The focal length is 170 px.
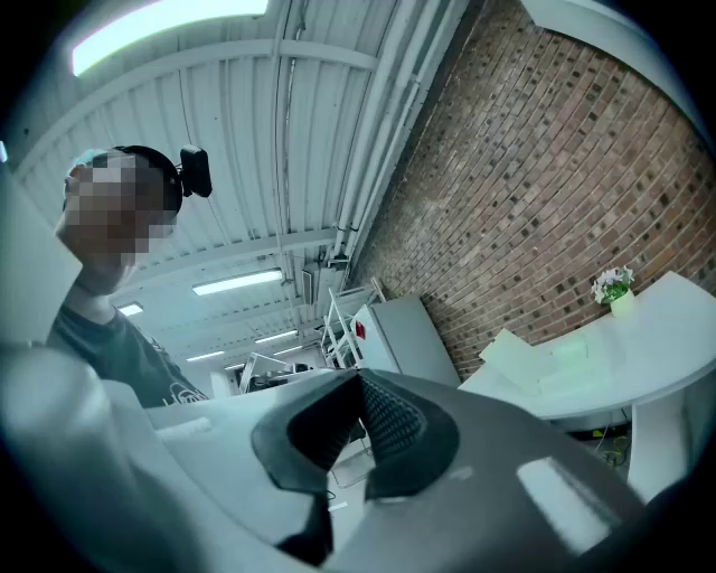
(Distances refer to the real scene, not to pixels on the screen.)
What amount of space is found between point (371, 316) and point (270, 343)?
12.891 ft

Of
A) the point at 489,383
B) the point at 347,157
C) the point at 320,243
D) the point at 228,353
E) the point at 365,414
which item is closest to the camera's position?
the point at 365,414

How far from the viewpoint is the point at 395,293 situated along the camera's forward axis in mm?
1944

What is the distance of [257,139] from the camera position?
1079mm

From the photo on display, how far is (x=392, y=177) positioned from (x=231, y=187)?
162.4 cm

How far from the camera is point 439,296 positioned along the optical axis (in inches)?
53.75

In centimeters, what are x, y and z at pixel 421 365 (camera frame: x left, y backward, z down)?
(-48.1, -116.9, 60.9)

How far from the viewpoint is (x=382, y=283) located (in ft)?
7.107

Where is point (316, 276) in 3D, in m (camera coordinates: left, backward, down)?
(0.684, -2.751, -0.131)

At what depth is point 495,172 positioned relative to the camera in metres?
0.721

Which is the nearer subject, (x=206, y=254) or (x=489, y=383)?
(x=489, y=383)

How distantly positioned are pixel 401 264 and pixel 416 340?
81.3cm

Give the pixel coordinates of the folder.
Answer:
(547, 359)

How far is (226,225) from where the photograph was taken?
64.04 inches

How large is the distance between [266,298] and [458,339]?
10.692 ft

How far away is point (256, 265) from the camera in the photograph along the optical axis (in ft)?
7.691

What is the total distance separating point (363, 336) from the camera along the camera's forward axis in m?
1.419

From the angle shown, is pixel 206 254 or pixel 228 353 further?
pixel 228 353
